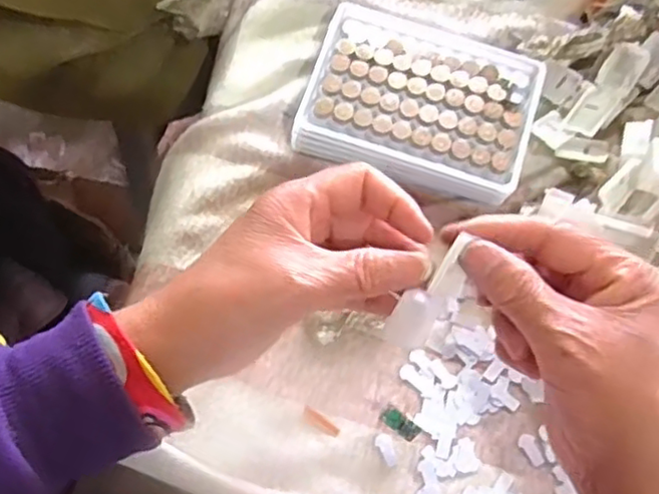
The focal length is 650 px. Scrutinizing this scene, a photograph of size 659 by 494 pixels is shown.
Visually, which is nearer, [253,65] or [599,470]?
[599,470]

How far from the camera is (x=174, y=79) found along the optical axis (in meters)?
0.52

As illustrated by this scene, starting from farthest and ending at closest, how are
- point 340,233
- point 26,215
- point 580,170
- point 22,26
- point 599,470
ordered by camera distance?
point 26,215
point 22,26
point 580,170
point 340,233
point 599,470

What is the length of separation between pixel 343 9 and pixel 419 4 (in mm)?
69

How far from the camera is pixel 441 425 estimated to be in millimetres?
358

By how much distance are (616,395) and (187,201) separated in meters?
0.24

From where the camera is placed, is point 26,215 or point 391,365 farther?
point 26,215

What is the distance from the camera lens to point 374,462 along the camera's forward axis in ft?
1.12

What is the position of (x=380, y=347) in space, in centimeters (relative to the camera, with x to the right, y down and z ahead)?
(2.6, 5.7, 36.8)

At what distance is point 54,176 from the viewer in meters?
0.89

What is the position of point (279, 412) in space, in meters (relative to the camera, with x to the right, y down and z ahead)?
(-0.028, 0.090, 0.346)

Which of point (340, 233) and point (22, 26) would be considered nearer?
point (340, 233)

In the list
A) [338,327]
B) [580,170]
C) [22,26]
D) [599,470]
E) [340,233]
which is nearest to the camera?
[599,470]

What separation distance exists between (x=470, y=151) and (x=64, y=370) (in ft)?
0.85

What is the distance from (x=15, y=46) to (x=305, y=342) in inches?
13.49

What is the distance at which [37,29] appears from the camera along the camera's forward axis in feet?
1.59

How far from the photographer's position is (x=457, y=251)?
282mm

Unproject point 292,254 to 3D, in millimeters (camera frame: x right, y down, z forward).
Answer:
(-17, 4, 274)

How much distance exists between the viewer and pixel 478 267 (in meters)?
0.28

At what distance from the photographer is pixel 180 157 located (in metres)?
0.41

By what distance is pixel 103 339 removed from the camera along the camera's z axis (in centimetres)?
25.5

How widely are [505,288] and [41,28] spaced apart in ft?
1.30

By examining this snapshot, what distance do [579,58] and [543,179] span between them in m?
0.08
